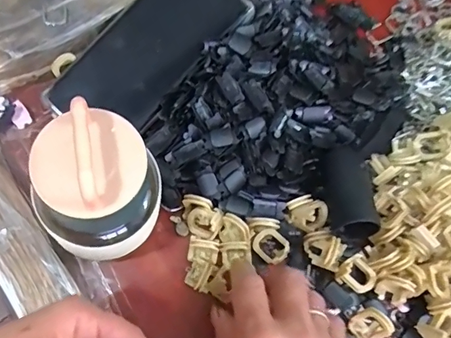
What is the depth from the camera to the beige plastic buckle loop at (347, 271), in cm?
31.3
